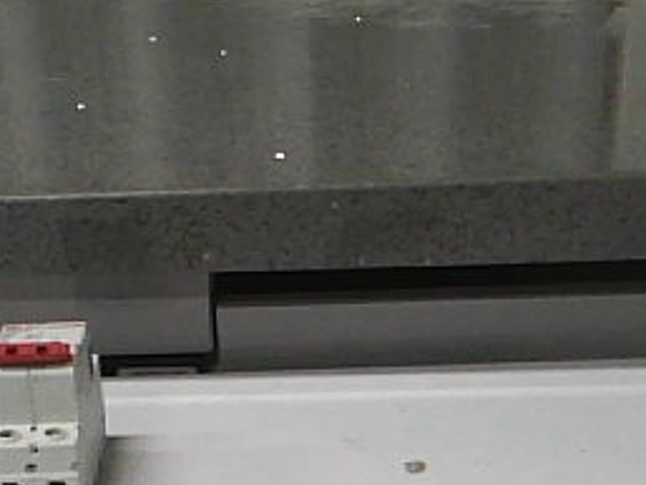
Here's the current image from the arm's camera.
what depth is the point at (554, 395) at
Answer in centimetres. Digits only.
57.0
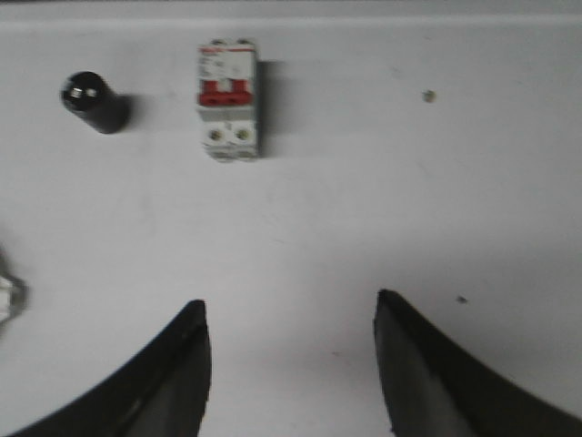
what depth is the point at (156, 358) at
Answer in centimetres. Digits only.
8.4
